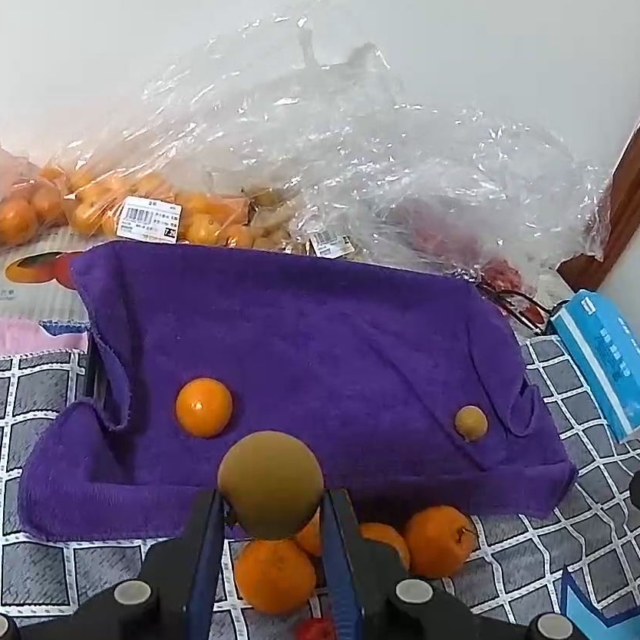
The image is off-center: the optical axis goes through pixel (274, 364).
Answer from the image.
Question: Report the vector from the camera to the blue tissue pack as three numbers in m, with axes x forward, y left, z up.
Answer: (0.373, -0.341, 0.026)

